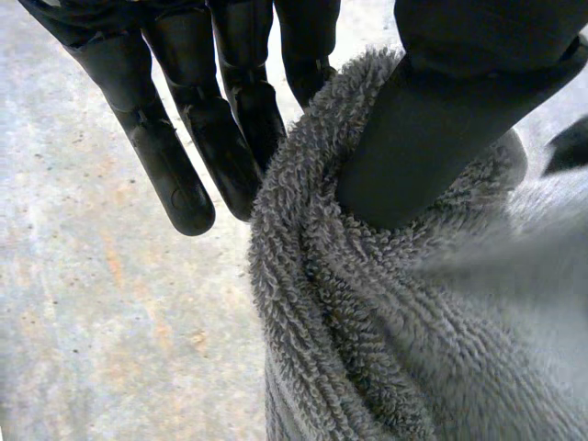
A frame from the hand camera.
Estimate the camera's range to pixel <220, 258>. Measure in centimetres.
Roughly 70 cm from the viewpoint.
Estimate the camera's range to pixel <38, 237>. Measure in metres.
Roughly 0.65 m from the viewpoint.
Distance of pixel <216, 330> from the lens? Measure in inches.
I'd estimate 26 in.
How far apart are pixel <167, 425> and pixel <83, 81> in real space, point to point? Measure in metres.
My estimate is 0.69 m.
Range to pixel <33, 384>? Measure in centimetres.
I'd say 59 cm.
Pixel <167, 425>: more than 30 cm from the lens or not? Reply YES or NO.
YES
